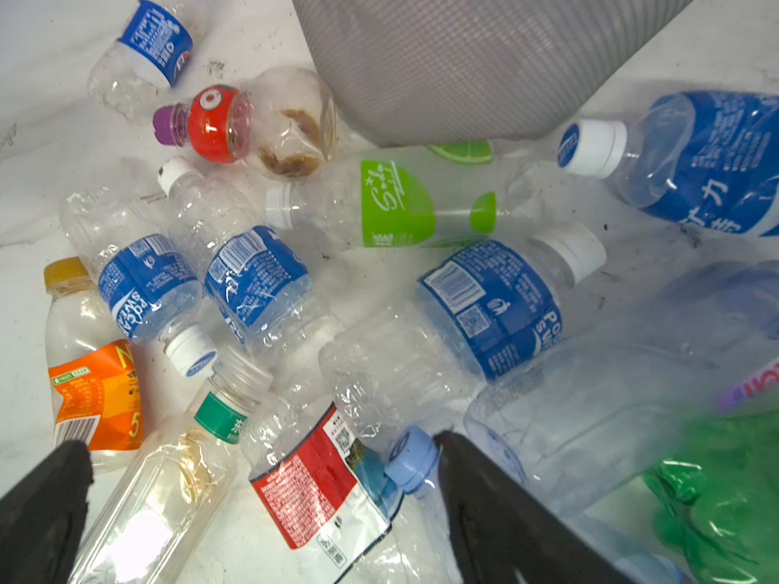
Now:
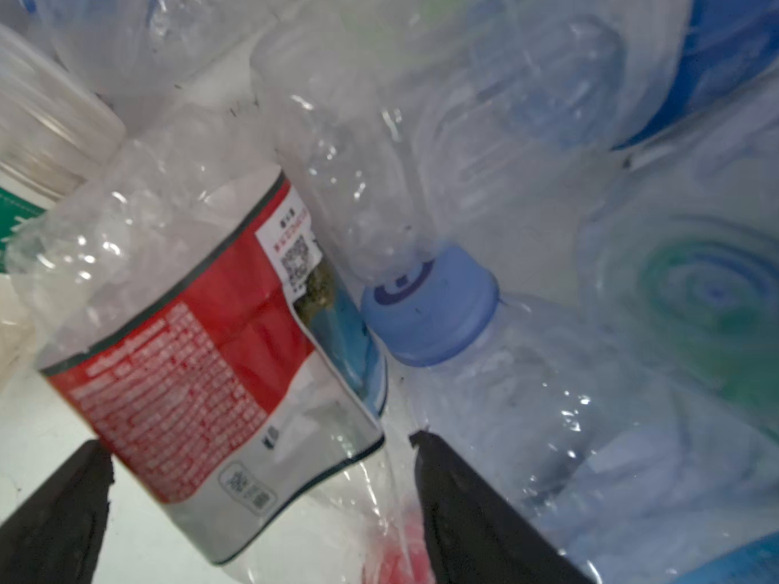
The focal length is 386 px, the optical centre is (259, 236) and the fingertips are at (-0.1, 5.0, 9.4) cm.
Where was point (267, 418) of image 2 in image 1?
[335, 511]
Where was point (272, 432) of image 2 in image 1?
[339, 519]
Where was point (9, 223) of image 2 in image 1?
[234, 423]
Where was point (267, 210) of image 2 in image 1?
[328, 417]
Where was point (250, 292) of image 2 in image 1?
[323, 452]
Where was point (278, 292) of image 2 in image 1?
[336, 452]
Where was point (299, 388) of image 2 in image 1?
[350, 499]
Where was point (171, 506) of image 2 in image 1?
[296, 550]
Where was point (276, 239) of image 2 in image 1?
[332, 429]
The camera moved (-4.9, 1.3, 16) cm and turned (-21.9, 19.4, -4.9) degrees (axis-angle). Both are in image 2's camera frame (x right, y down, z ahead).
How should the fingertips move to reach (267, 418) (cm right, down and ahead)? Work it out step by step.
Match in image 1: (335, 511)
Lens distortion: small, but non-square pixels can throw off triangulation
Estimated depth: about 8.7 cm
Right of the camera: about 0.2 cm
Down from the camera: about 3.8 cm
Offset = (right, down, depth) - fingertips = (0.2, 3.8, 8.7) - (-0.1, 5.0, 9.4) = (0.3, -1.2, -0.7) cm
Between the fingers? maybe
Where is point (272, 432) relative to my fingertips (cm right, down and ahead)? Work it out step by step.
Match in image 1: (339, 519)
Lens distortion: small, but non-square pixels can throw off triangulation
Estimated depth: about 8.8 cm
Right of the camera: about 0.3 cm
Down from the camera: about 4.2 cm
Offset = (right, down, depth) - fingertips = (0.3, 4.2, 8.8) - (-0.1, 5.0, 9.4) = (0.4, -0.8, -0.6) cm
Between the fingers? maybe
